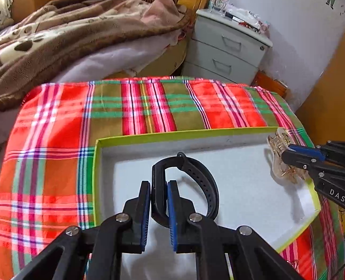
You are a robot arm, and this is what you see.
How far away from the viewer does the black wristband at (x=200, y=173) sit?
Somewhere near 5.2 inches.
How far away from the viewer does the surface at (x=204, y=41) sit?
Somewhere near 27.9 inches.
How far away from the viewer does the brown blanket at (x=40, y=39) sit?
Somewhere near 14.5 inches.
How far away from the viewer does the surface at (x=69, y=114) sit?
Somewhere near 7.1 inches.
